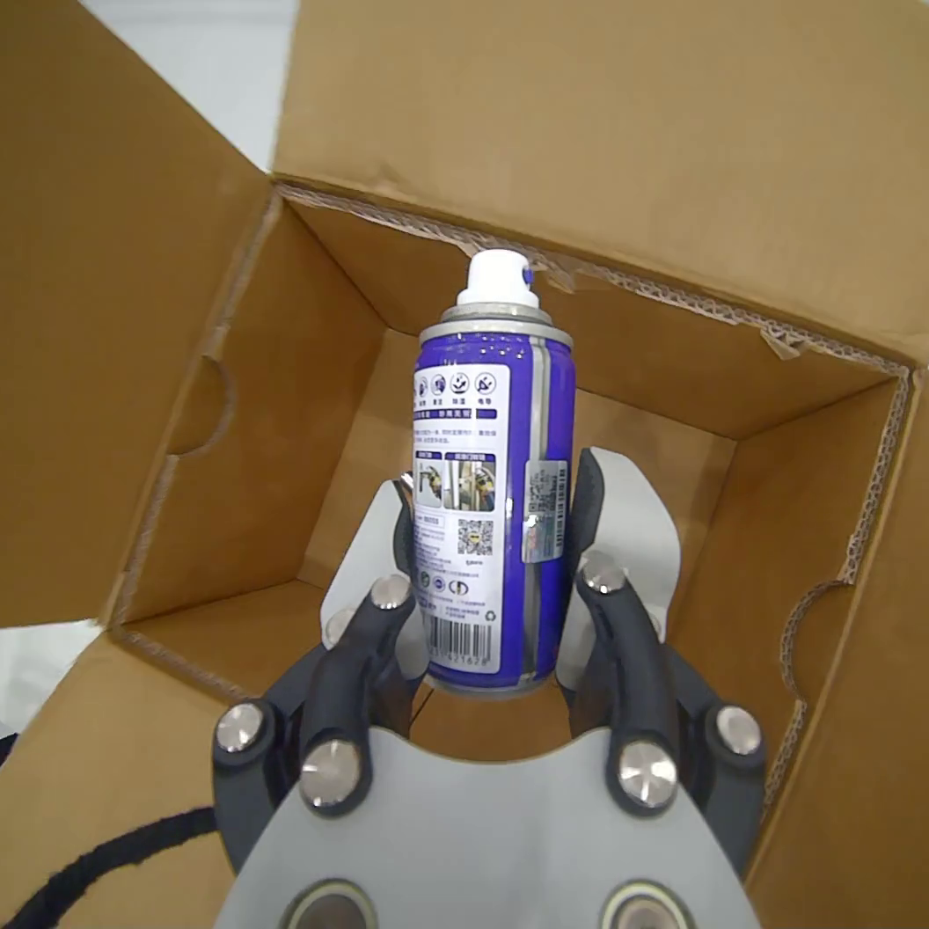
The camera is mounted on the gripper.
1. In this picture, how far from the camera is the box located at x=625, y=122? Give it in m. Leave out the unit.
0.155
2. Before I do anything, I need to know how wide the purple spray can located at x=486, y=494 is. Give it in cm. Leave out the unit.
3.9
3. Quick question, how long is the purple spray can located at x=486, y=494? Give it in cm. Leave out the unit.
11.0
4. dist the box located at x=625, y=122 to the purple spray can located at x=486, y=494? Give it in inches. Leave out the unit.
6.4
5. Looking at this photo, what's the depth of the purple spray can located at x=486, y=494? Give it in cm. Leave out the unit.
9.7
